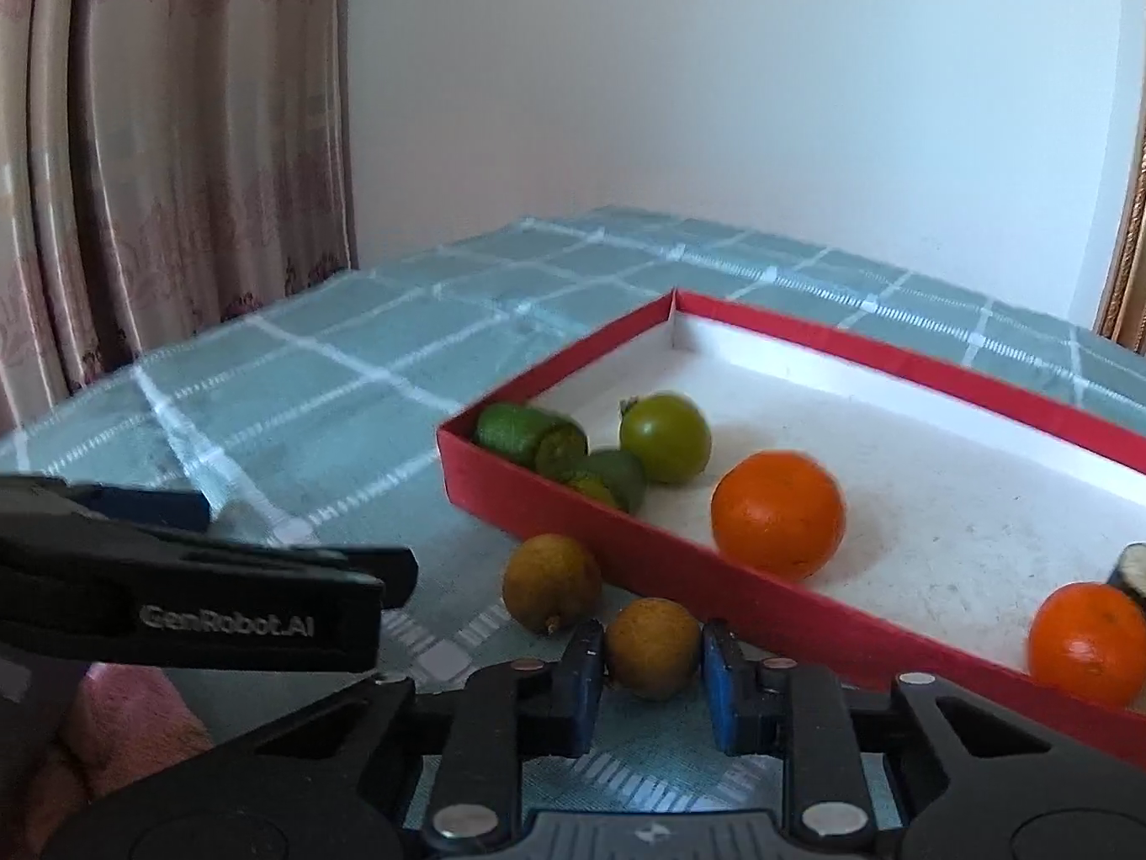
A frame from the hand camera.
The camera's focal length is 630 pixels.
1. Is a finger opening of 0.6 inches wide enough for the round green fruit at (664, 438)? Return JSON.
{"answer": false}
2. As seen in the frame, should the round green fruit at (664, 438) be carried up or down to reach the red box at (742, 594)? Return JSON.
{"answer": "down"}
